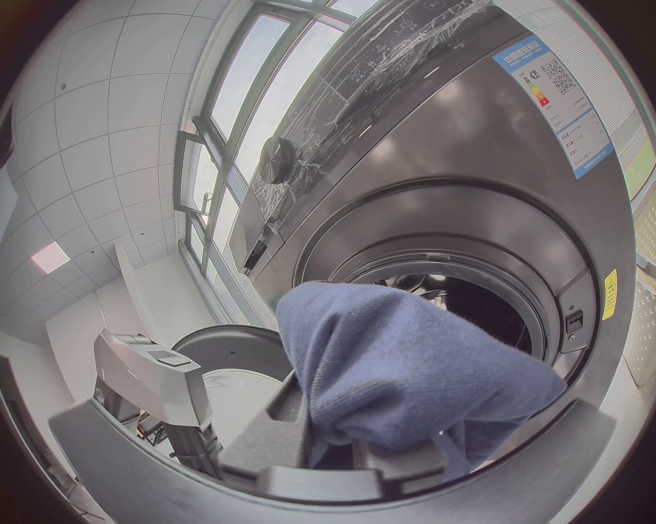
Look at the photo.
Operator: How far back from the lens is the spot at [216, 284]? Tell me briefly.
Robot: The distance between the lens and the spot at [216, 284] is 3157 millimeters.
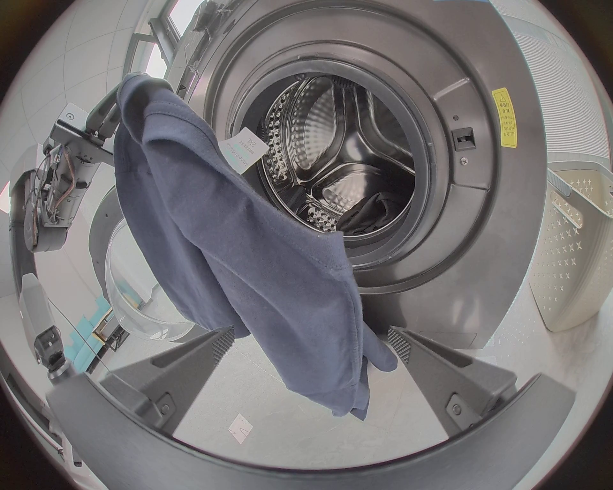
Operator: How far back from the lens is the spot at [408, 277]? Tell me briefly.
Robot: The distance between the lens and the spot at [408, 277] is 236 millimeters.
